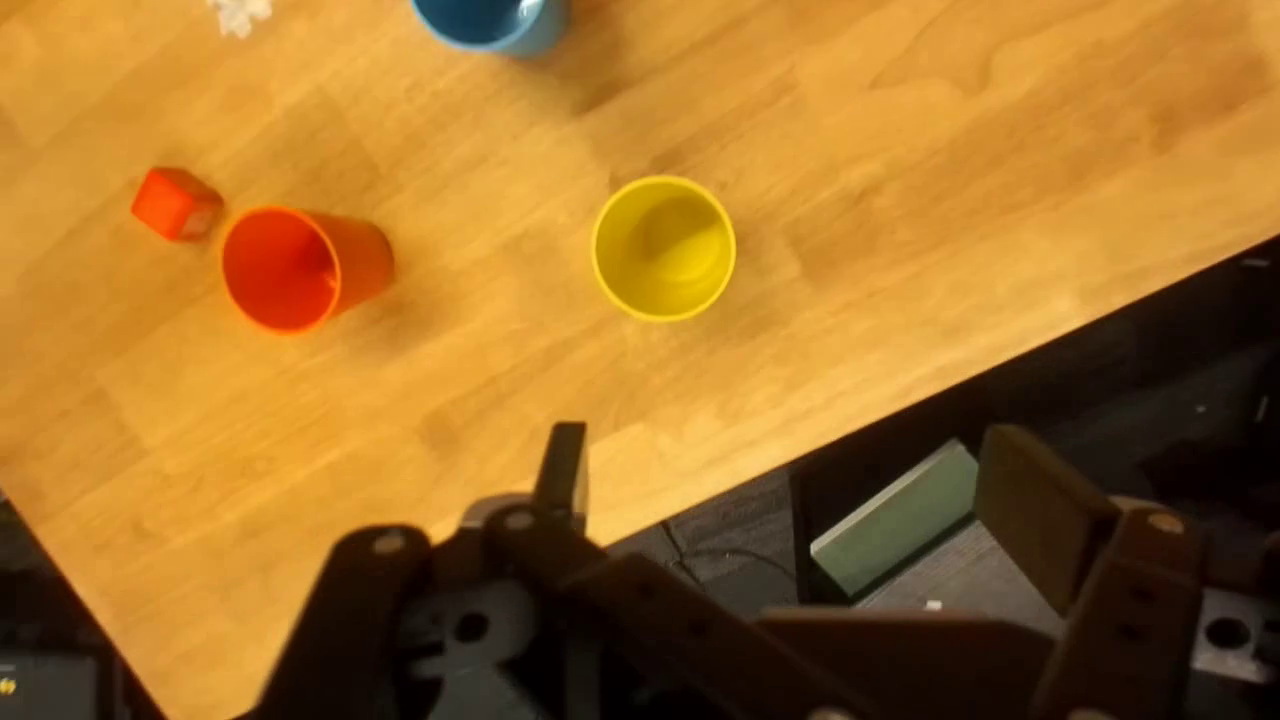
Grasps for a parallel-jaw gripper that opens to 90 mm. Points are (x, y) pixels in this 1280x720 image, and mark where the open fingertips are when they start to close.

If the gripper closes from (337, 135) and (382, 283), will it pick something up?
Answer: No

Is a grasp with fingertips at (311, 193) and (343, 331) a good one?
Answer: Yes

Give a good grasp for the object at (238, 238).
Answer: [[288, 194], [327, 336]]

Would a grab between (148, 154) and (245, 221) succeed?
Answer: Yes

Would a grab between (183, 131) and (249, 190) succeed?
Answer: No

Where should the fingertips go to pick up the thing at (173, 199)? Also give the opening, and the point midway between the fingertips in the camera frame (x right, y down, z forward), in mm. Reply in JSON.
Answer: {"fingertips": [[178, 154], [215, 245]], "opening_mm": 65, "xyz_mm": [-310, -114, 514]}

